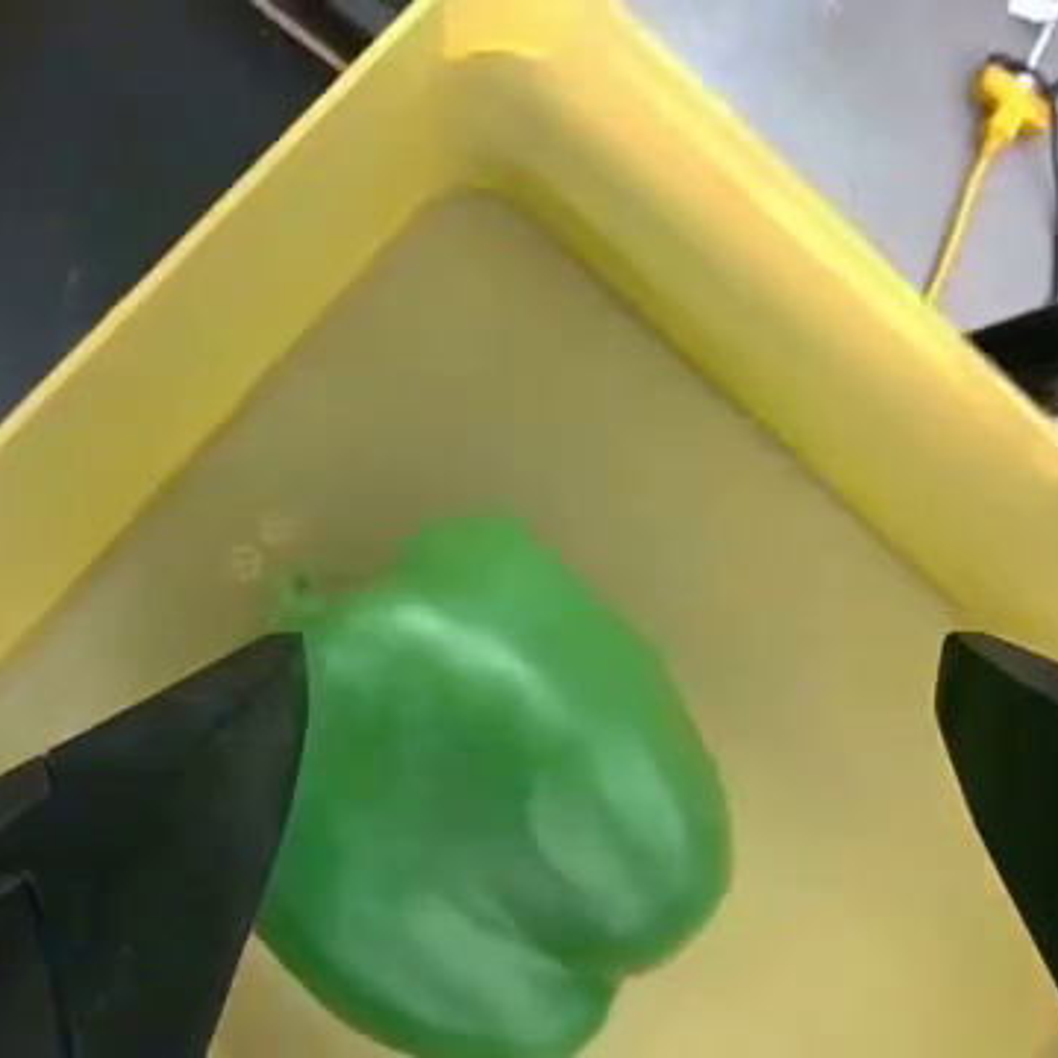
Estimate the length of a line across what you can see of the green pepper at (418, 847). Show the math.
Real size ≈ 7.0 cm
Edges: (292, 974), (633, 633)
Size in the image = sqrt((633 - 292)^2 + (974 - 633)^2) = 482 px
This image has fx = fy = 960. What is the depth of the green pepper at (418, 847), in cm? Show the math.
Distance = focal length * real size / size in the image = 960 * 7.0 / 482 = 13.9 cm
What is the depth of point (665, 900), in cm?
13.7
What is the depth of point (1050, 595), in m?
0.20
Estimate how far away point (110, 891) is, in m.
0.07
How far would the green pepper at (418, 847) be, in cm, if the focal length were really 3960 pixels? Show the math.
Distance = focal length * real size / size in the image = 3960 * 7.0 / 482 = 57.5 cm
